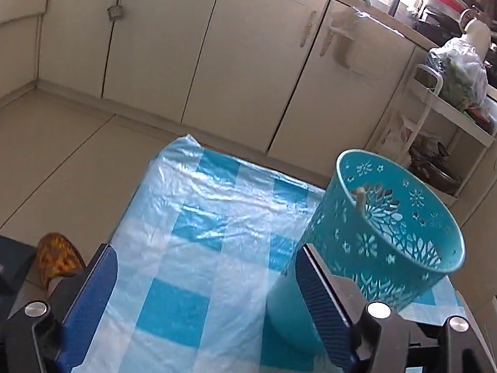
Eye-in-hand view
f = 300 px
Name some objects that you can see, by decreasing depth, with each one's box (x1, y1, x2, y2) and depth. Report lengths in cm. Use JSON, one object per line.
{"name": "silver padlock", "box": [107, 4, 124, 22], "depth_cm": 100.4}
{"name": "white plastic bag", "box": [376, 112, 412, 167], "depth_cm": 90.8}
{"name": "white rolling cart", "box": [394, 64, 496, 207], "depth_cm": 72.1}
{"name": "teal plastic basket", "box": [267, 150, 465, 354], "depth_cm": 25.6}

